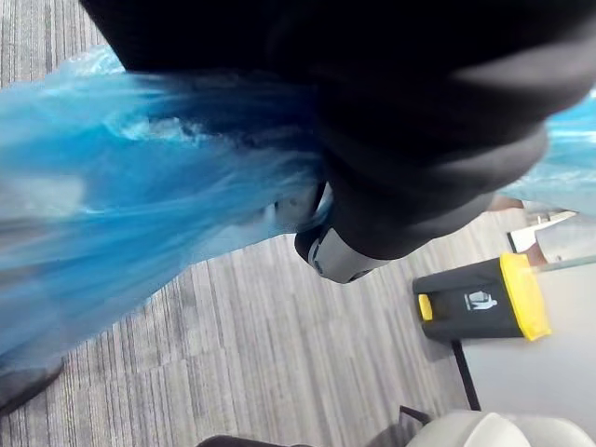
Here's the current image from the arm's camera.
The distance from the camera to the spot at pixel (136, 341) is 57.3 cm.
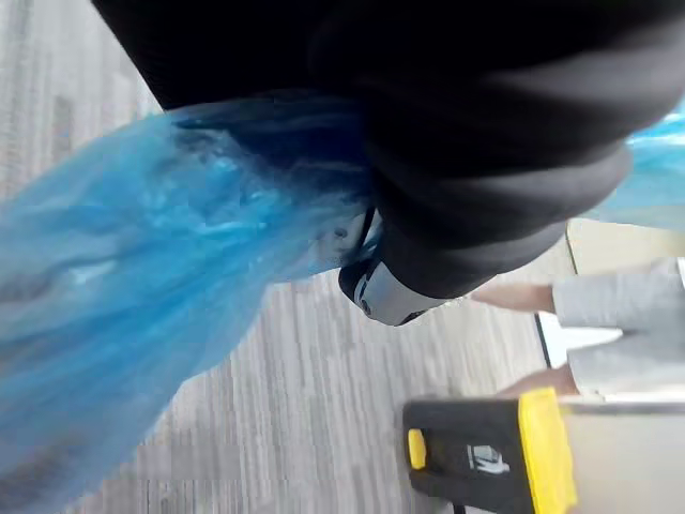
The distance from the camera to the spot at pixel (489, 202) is 5.0 cm.
